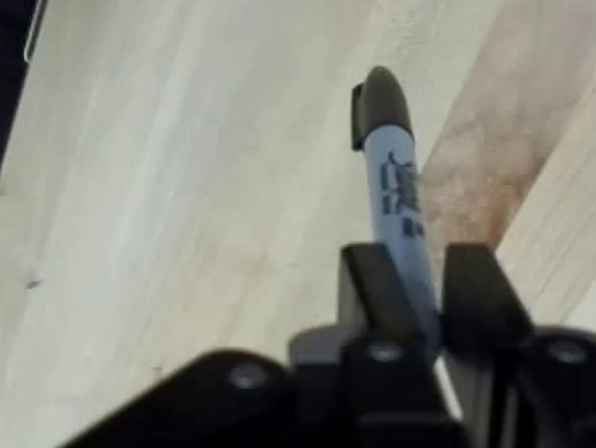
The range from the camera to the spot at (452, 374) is 16.1 cm.
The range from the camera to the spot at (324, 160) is 38.0 cm.
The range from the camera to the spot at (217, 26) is 35.5 cm.
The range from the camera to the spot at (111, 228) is 39.3 cm.
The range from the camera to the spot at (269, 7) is 35.2 cm.
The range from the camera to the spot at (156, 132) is 37.4 cm.
